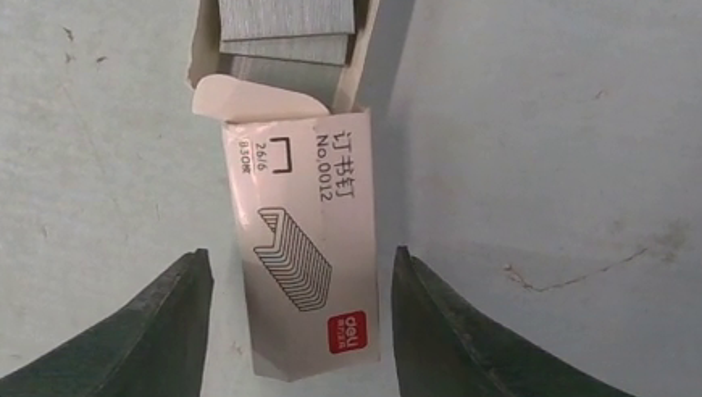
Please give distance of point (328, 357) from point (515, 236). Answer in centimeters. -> Approximately 5.1 cm
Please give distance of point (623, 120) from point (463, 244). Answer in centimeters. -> Approximately 4.4 cm
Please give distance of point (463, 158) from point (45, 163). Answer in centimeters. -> Approximately 9.5 cm
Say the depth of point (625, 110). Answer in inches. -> Approximately 6.1 in
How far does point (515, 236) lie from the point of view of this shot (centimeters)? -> Approximately 16.2 cm
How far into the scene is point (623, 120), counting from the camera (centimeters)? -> Approximately 15.4 cm
